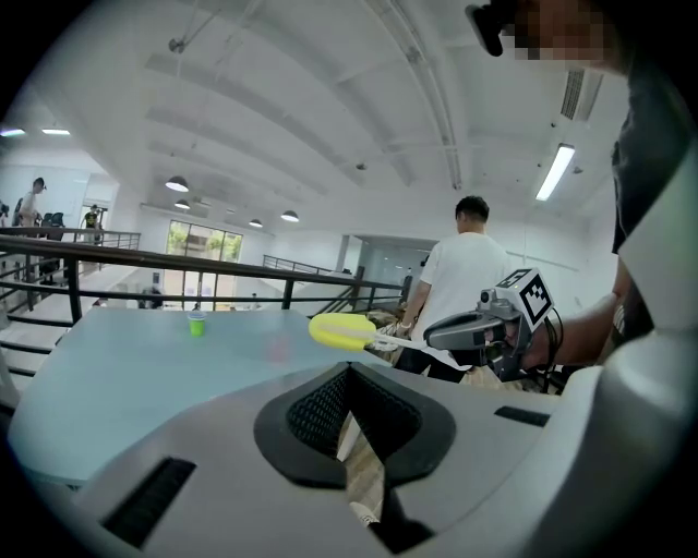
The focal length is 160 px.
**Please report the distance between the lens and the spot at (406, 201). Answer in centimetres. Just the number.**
370.7

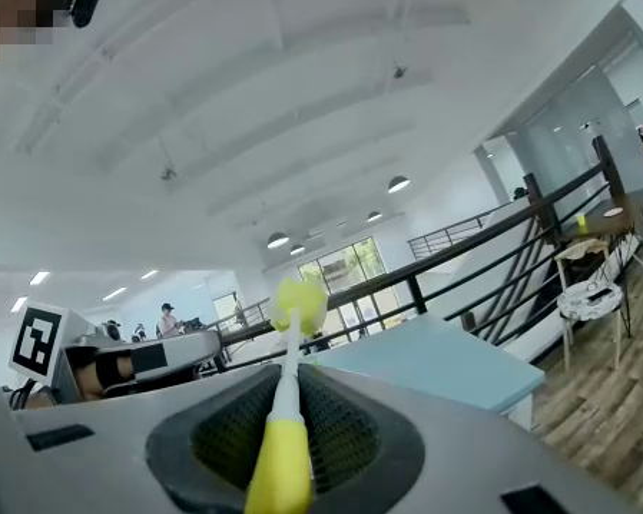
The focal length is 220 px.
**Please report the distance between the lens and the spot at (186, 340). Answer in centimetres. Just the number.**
14.9

